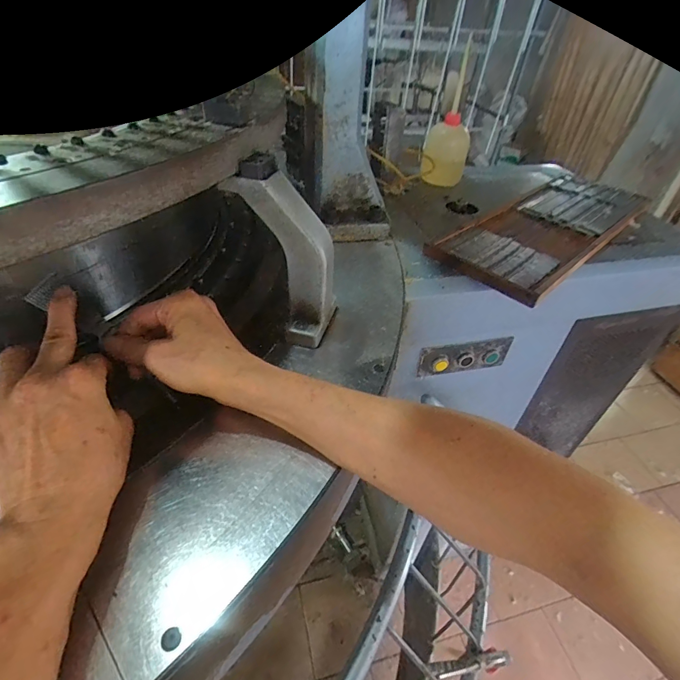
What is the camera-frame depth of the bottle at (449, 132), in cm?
72.5
